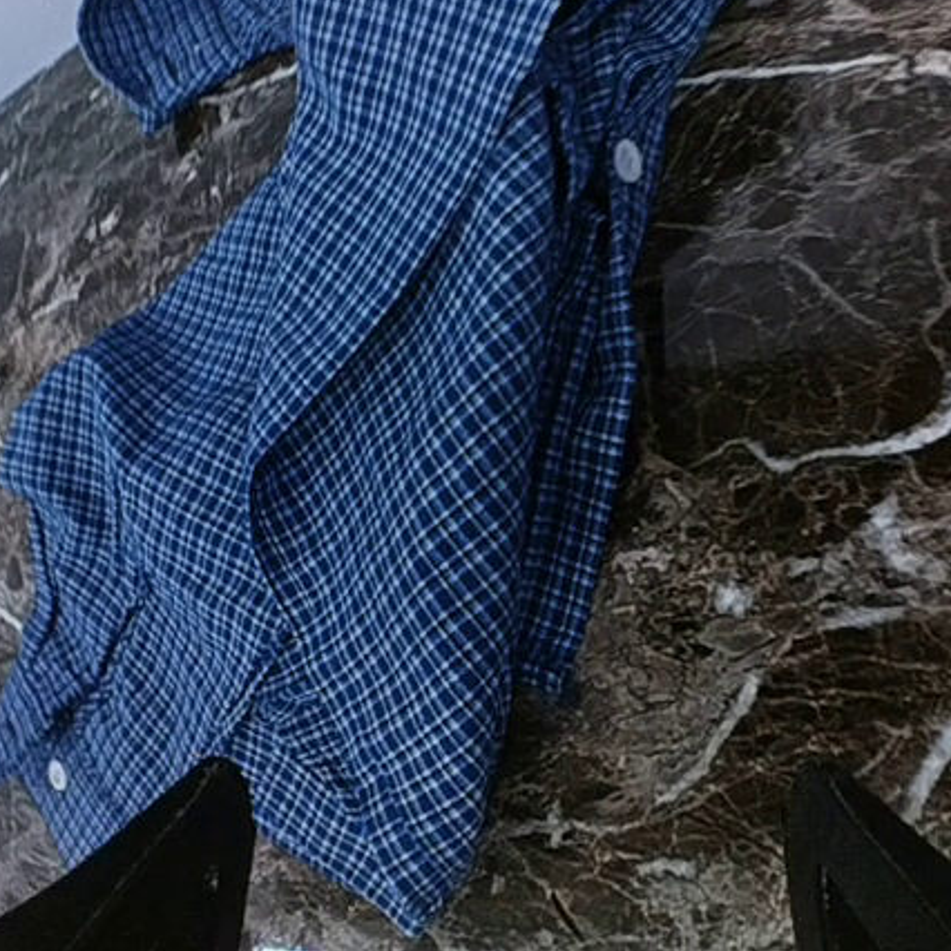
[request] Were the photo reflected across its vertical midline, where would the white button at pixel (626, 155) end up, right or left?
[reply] Left
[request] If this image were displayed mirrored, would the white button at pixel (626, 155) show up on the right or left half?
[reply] Left
